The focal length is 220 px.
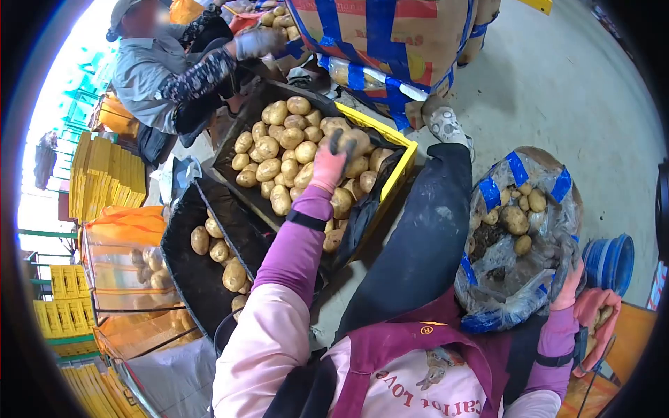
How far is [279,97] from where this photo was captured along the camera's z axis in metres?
0.722

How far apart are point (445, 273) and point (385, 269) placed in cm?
10.7

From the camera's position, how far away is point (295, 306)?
0.293 m

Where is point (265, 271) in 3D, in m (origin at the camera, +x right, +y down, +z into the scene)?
(-0.138, 0.103, 0.347)

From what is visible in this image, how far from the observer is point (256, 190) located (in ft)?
2.340

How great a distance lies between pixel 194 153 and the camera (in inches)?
38.97

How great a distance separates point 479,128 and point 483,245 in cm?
44.3

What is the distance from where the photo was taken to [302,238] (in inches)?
15.02

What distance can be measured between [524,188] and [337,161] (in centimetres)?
59.6

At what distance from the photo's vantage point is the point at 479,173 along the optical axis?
2.104 ft

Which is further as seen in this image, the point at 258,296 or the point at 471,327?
the point at 471,327

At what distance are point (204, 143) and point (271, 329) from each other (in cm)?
116.8

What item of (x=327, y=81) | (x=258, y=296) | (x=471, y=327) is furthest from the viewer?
(x=327, y=81)

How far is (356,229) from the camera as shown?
1.656ft

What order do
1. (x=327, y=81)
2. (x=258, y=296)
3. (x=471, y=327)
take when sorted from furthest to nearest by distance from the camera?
(x=327, y=81) → (x=471, y=327) → (x=258, y=296)

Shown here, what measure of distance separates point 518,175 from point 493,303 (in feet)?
1.040

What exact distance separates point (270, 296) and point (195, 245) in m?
0.531

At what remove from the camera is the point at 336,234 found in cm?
58.9

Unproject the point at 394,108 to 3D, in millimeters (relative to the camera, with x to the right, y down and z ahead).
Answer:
(152, -316, 590)

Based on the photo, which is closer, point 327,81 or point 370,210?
point 370,210

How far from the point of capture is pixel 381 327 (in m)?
0.289

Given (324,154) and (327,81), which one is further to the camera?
(327,81)

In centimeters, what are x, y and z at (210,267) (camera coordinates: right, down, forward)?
(-51.1, 21.2, 68.1)
